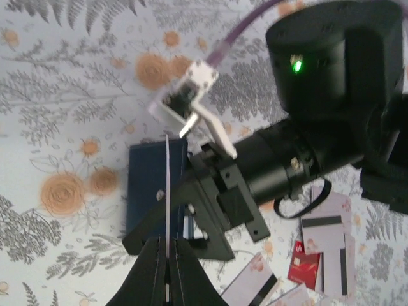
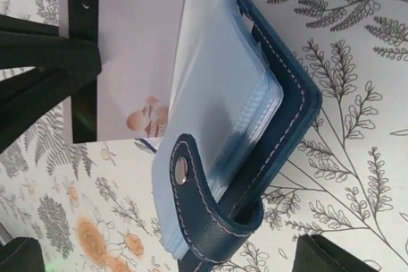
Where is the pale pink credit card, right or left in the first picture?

Right

